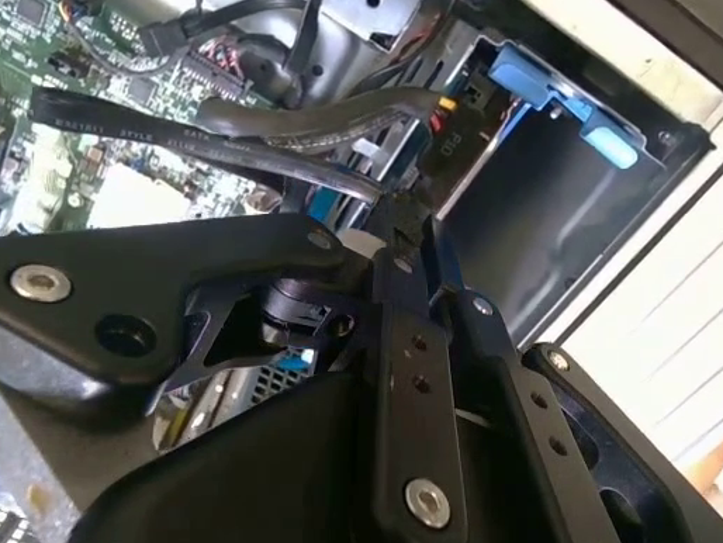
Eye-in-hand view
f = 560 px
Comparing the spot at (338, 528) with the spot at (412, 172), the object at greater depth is the spot at (412, 172).
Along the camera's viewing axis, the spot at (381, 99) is 14.9 cm out.
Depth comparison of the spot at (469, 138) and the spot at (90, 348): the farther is the spot at (469, 138).
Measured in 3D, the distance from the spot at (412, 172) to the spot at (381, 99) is 2.6 cm.
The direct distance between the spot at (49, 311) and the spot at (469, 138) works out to 11.3 cm.
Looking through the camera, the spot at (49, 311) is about 6.8 cm away.
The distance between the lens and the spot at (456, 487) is 6.9 cm.
